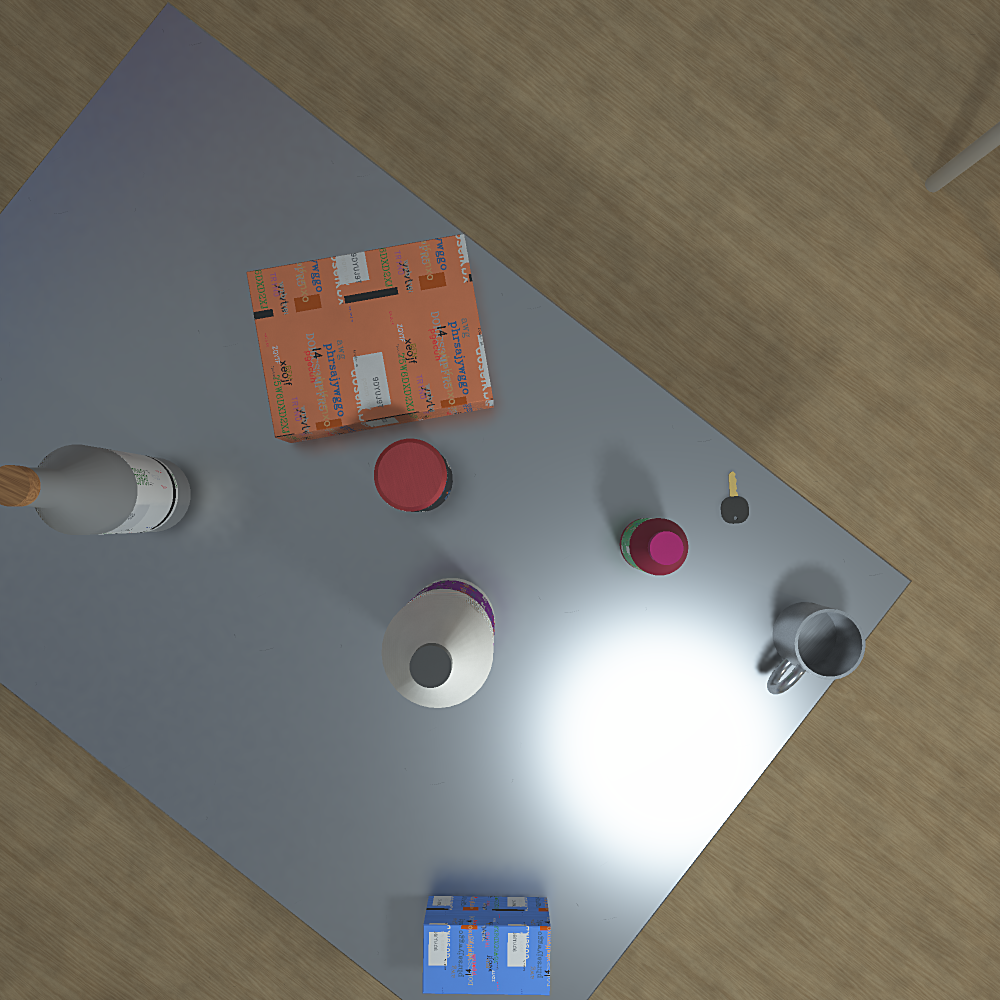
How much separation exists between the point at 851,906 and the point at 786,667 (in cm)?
94.2

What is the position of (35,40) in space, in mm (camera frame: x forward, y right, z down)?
(1736, -804, -795)

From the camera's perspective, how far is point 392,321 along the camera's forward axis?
3.125ft

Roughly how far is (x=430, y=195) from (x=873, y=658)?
110.1cm

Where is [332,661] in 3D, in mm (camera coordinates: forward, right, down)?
(1020, -170, 164)

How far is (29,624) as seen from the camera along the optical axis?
1021 millimetres

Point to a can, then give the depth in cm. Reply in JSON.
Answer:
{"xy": [412, 476], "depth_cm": 90.1}

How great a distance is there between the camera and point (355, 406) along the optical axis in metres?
0.951

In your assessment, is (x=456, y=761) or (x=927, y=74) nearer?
(x=456, y=761)

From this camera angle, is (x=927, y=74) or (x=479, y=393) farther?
(x=927, y=74)

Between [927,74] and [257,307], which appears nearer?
[257,307]

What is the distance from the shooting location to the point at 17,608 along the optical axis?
3.350ft

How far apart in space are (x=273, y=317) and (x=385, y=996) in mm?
1269

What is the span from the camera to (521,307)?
102.6 cm

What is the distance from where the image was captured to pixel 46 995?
67.29 inches

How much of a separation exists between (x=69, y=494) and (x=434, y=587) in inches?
12.22

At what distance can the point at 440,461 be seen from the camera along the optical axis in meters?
0.902

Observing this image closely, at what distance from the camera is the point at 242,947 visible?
171.0 cm

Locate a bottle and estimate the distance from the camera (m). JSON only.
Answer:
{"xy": [654, 545], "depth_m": 0.895}
